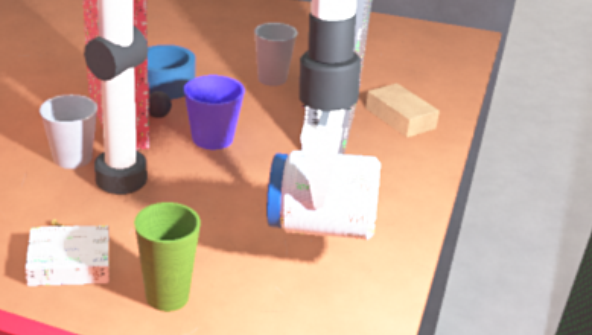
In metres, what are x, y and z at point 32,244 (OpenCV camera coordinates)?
(-0.304, 0.089, 0.976)

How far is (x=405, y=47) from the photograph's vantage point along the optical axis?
153.8cm

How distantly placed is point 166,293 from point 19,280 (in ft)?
0.59

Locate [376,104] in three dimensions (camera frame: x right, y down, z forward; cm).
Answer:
(11.7, -9.3, 132.6)

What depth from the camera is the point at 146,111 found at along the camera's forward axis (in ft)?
3.87

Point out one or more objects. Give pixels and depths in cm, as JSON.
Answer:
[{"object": "box", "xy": [402, 110], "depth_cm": 129.2}, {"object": "cup", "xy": [166, 256], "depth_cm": 88.8}]

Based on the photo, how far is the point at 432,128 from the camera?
1.31 m

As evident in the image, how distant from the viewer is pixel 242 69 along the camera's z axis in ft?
4.71

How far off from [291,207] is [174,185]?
0.28 metres

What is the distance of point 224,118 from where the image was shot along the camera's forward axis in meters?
1.19

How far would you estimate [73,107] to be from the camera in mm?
1172

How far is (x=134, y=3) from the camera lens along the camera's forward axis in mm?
1088

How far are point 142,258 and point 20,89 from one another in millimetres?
549

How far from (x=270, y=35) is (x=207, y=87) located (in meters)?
0.20

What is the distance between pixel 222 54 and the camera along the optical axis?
1476 millimetres
